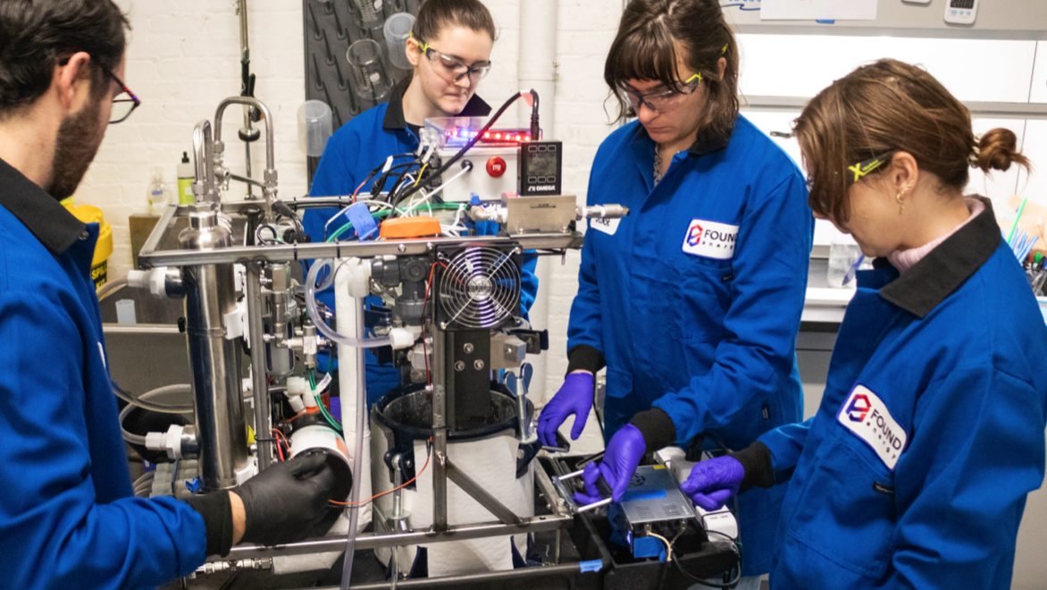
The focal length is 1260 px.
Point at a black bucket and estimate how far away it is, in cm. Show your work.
Pixel: (417, 423)
Edges: (377, 425), (531, 414)
Size in the image = √((531 − 377)² + (425 − 414)²) = 154 px
Real size ≈ 25.9 cm
Depth = focal length × real size ÷ size in the image = 1260 × 25.9 ÷ 154 = 211.9 cm
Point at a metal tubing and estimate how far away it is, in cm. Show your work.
Pixel: (403, 537)
Edges: (208, 560), (570, 522)
Size in the image = √((570 − 208)² + (560 − 522)²) = 364 px
Real size ≈ 57.0 cm
Depth = focal length × real size ÷ size in the image = 1260 × 57.0 ÷ 364 = 197.3 cm
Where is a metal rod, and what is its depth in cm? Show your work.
Pixel: (339, 248)
Edges: (138, 257), (582, 239)
Size in the image = √((582 − 138)² + (257 − 239)²) = 444 px
Real size ≈ 66.7 cm
Depth = focal length × real size ÷ size in the image = 1260 × 66.7 ÷ 444 = 189.3 cm
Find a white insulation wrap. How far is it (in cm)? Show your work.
Pixel: (353, 375)
Edges: (347, 261), (361, 529)
Size in the image = √((361 − 347)² + (529 − 261)²) = 268 px
Real size ≈ 43.4 cm
Depth = focal length × real size ÷ size in the image = 1260 × 43.4 ÷ 268 = 204.0 cm
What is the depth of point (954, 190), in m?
1.805
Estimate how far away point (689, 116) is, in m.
2.374
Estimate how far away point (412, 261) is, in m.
1.919
